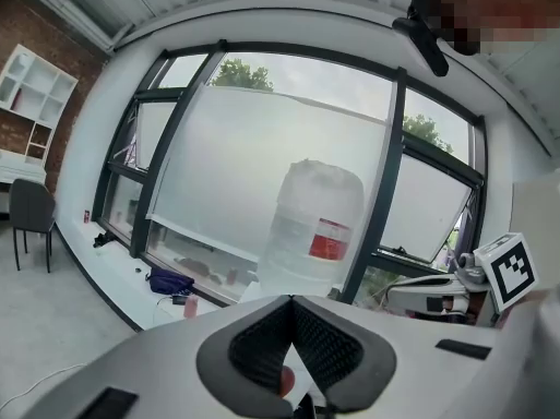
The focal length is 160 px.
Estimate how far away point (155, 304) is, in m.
0.736
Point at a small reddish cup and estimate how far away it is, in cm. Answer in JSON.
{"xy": [191, 304], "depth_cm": 78.2}
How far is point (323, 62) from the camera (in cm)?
109.4
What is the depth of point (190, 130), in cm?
113.9
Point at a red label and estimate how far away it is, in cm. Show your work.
Location: (329, 244)
Opposite edges: (325, 259), (336, 223)
Size in pixels = sqrt((336 - 325)^2 + (259 - 223)^2) = 38 px
Real size: about 9.6 cm
Depth = focal length * real size / size in pixels = 160 * 9.6 / 38 = 40.4 cm
